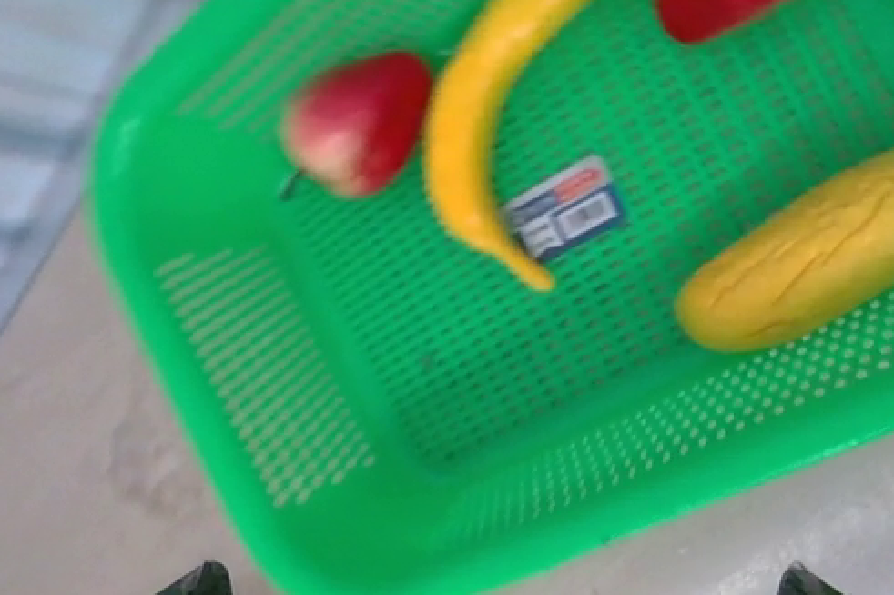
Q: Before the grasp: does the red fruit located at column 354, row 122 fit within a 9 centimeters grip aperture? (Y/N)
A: Y
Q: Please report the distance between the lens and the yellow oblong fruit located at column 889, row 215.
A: 25.6 centimeters
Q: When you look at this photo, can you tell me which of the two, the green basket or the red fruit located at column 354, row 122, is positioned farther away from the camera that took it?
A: the green basket
